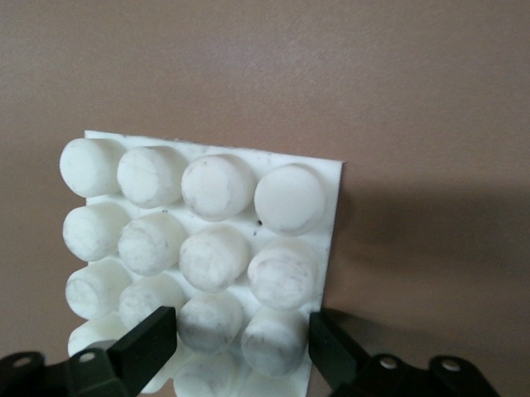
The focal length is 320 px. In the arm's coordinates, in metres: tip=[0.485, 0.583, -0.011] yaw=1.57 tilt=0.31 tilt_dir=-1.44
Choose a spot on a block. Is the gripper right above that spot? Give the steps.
Block: at (216, 233)
Where the gripper would land: (246, 316)
Error right in the image ~ -0.005 m
Error up in the image ~ 0.049 m
Image right, in the arm's axes = (cos(yaw), sin(yaw)) = (cos(1.57), sin(1.57)) = (0.001, 1.000)
Image up, in the arm's axes = (-sin(yaw), cos(yaw)) = (-1.000, 0.001)
Move = error right * image right + error up * image up = -0.005 * (0.001, 1.000) + 0.049 * (-1.000, 0.001) = (-0.049, -0.005) m
Goal = tip + move = (0.485, 0.583) + (-0.049, -0.005) = (0.436, 0.578) m
Distance to move = sqrt((-0.049)**2 + (-0.005)**2) = 0.049 m
Lined up (within 0.02 m)? 0.049 >= 0.02, so no
